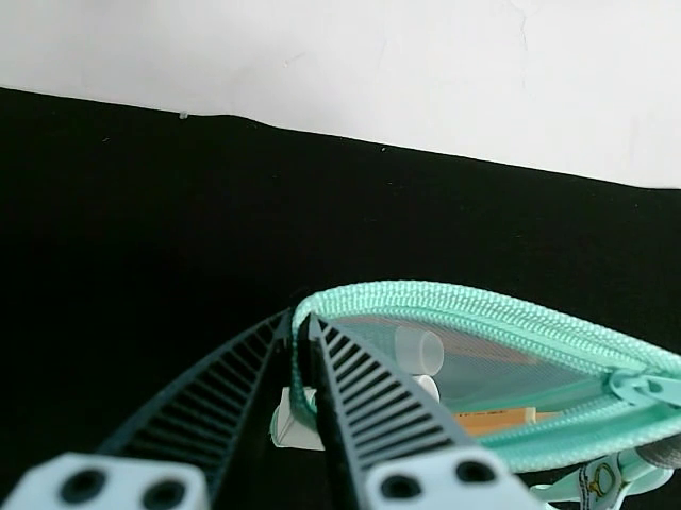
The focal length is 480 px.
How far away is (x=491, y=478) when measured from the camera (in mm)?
75

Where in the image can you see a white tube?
(417, 346)

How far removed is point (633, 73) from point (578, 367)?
23.6cm

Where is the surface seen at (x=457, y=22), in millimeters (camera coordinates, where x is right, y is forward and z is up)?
(68, 284, 136)

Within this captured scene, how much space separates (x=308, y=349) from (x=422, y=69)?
207 millimetres

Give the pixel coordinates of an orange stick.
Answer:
(495,422)

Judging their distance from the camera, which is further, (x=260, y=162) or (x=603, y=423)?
(x=260, y=162)

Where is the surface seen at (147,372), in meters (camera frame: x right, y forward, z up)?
(-0.101, 0.252, -0.062)

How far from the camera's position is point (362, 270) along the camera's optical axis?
27.3cm

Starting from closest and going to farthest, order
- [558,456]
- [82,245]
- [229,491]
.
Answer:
[229,491] → [558,456] → [82,245]

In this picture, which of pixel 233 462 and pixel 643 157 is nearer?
pixel 233 462

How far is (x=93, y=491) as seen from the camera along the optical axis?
0.07 metres

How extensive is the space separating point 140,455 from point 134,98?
219 millimetres

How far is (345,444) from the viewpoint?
8.8 centimetres

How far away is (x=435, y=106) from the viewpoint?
0.28 meters

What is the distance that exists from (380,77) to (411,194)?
0.228 ft

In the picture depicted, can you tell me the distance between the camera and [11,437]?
0.24 metres

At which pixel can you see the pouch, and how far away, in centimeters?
(500, 330), 15.2 centimeters

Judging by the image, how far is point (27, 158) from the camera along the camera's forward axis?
244mm

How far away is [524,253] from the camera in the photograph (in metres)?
0.29
